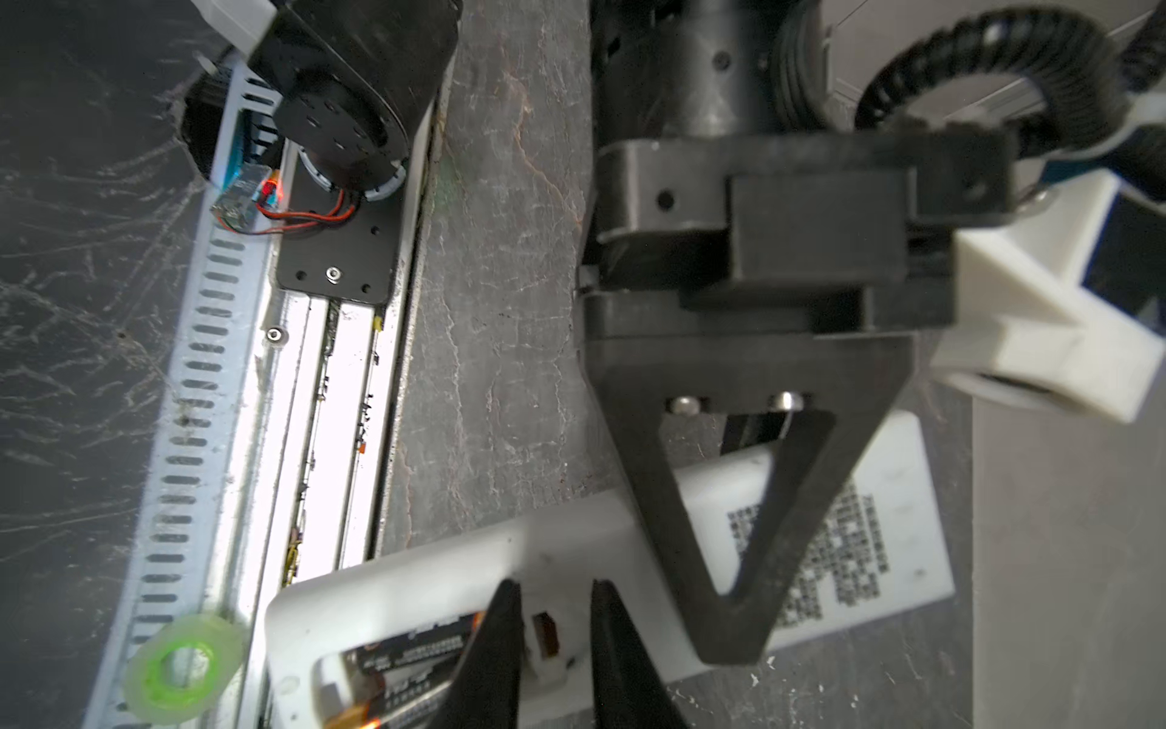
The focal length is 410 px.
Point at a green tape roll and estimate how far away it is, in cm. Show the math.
Location: (160, 702)
Edge pixels: (147, 641), (219, 695)
Size in the image = sqrt((219 - 147)^2 + (695 - 641)^2) = 90 px
True size: about 4.9 cm
Depth = focal length * true size / size in the image = 410 * 4.9 / 90 = 22.3 cm
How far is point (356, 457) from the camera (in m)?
0.288
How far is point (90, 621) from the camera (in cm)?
23.1
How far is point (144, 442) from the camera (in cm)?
24.6
